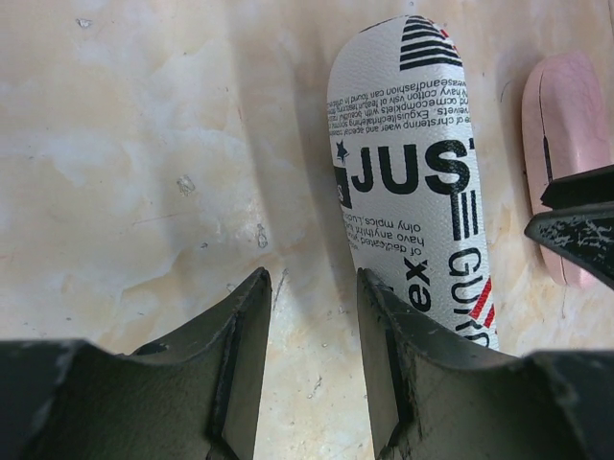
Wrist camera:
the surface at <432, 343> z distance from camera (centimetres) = 8
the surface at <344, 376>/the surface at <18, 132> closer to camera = surface at <18, 132>
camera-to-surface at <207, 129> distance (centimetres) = 15
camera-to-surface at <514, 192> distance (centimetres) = 25
